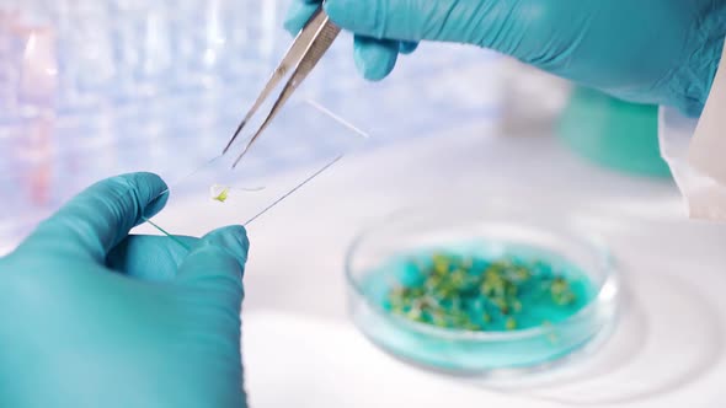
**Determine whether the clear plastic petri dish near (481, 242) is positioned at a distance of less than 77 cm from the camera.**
yes

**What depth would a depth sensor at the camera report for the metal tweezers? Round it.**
35 cm

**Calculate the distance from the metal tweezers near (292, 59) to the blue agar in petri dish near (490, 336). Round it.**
10 cm

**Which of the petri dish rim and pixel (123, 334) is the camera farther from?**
the petri dish rim

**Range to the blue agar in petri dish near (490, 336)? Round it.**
36 cm

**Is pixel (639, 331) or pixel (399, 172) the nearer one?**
pixel (639, 331)

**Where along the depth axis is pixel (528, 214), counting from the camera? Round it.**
44 cm

